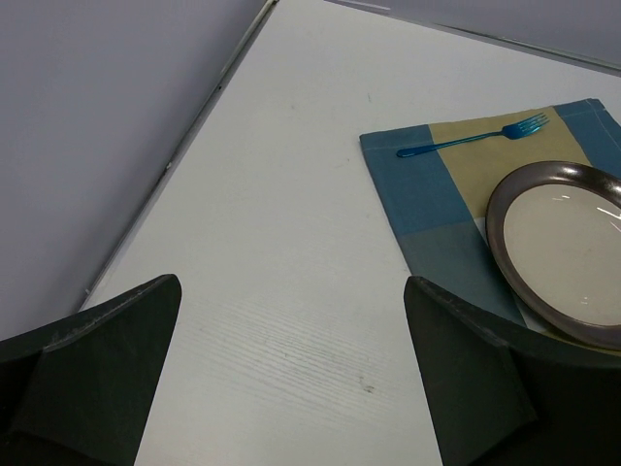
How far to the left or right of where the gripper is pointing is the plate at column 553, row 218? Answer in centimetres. Right 28.8 cm.
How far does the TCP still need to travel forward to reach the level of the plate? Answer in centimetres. 21.2 cm.
